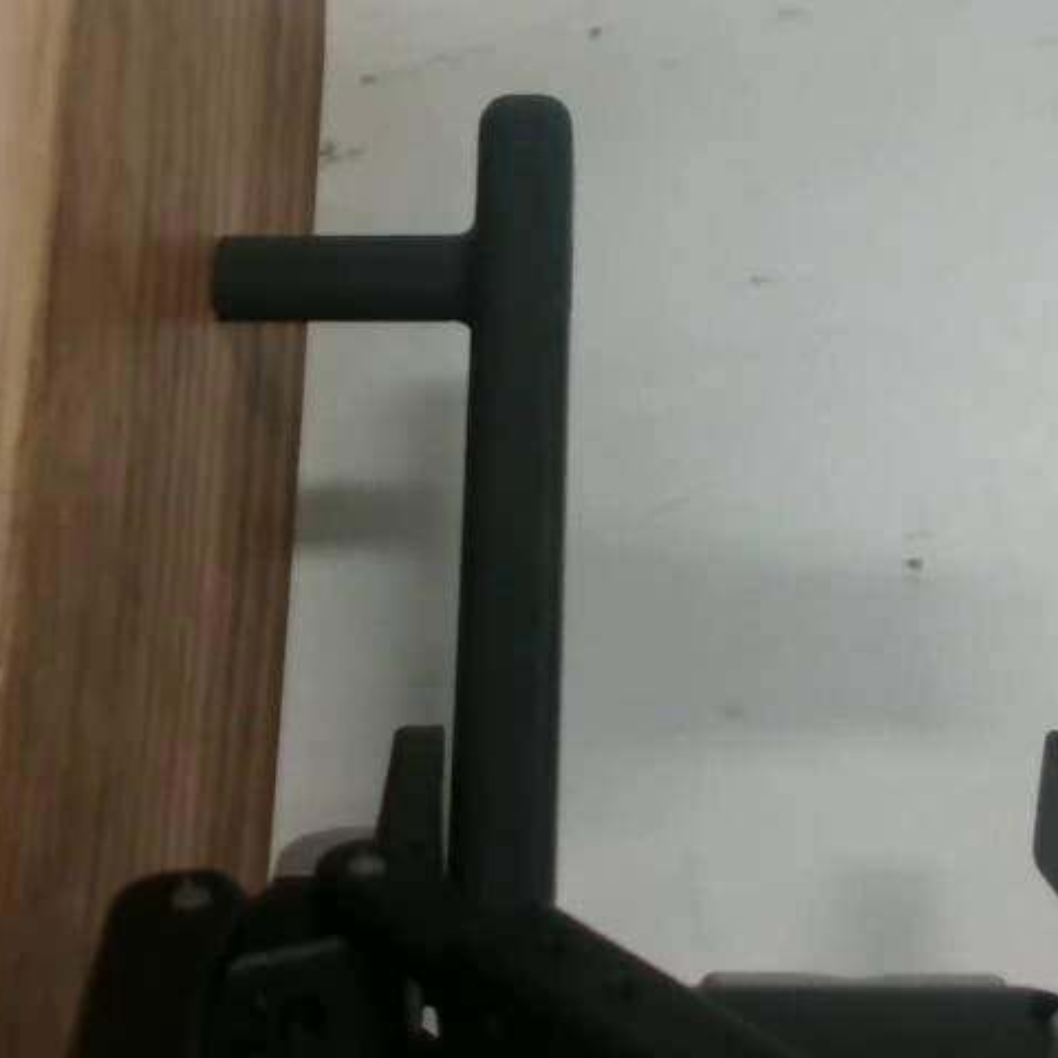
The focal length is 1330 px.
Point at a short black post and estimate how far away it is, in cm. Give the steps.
Position in the image: (340, 278)
Endpoints: (341, 236), (341, 320)
Apparent size = 320 − 236 = 84 px
Physical size ≈ 1.2 cm
Depth = focal length × physical size / apparent size = 1330 × 1.2 / 84 = 19.0 cm
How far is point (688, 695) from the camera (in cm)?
24.9
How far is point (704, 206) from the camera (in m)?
0.270
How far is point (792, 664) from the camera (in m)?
0.248
